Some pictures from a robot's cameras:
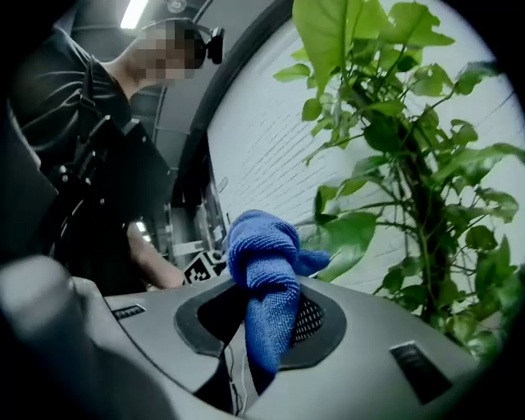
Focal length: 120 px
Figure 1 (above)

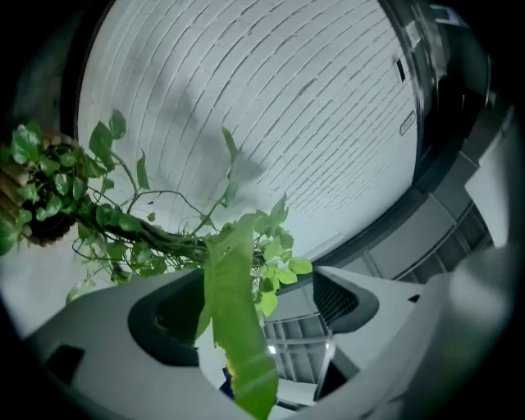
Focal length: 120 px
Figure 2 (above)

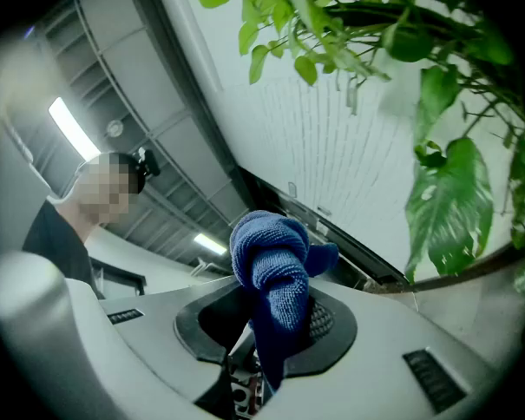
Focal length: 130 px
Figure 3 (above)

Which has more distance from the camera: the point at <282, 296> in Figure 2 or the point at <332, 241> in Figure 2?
The point at <282, 296> in Figure 2 is further.

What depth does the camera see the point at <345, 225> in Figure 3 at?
Close to 1.31 metres.

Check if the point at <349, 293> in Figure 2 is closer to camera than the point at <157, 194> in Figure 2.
Yes

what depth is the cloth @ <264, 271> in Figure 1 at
I'd estimate 0.07 metres.

